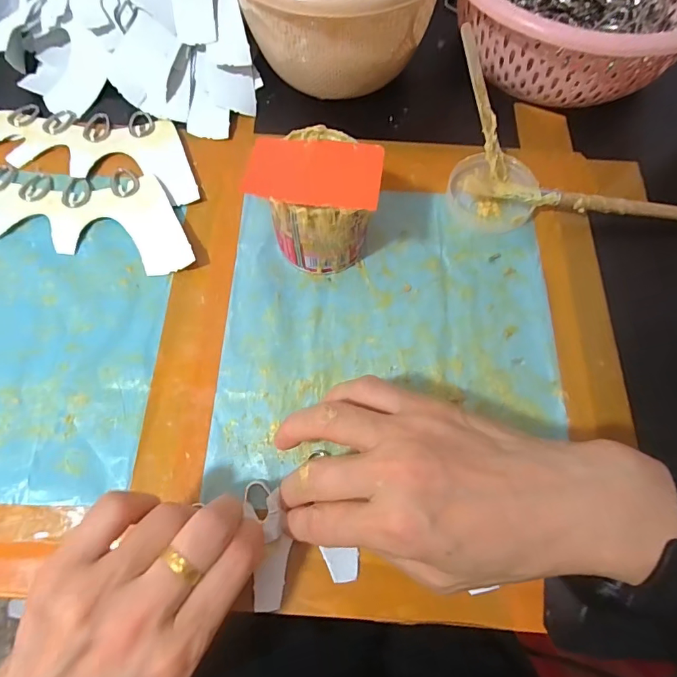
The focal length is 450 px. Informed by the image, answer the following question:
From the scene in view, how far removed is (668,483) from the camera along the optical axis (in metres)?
0.192

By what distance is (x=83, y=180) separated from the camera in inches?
13.77

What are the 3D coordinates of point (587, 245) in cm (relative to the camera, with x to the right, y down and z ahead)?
(18.2, -6.8, 32.6)

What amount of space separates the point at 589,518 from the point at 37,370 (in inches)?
12.75

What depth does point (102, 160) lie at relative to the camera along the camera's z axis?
35.7cm

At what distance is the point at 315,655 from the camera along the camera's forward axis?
0.393 m

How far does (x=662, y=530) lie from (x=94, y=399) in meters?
0.308

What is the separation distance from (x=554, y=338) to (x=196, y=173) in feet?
0.960

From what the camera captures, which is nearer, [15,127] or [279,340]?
[279,340]

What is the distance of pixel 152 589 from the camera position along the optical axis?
186mm

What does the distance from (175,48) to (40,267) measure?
0.209 meters

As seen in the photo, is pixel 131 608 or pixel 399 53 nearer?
pixel 131 608

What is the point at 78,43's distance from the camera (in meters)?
0.377

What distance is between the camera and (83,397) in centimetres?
28.4

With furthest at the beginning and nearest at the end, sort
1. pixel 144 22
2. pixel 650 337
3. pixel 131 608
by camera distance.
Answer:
pixel 650 337
pixel 144 22
pixel 131 608

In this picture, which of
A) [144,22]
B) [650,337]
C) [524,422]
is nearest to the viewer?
[524,422]

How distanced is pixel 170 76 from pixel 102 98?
65 mm

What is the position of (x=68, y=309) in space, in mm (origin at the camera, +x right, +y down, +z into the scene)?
(-190, -20, 312)

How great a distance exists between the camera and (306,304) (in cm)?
31.2

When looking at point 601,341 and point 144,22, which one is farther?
point 144,22

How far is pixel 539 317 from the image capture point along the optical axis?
12.07 inches

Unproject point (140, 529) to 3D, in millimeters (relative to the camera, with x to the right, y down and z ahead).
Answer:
(-90, 86, 202)

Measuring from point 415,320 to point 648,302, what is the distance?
264 mm
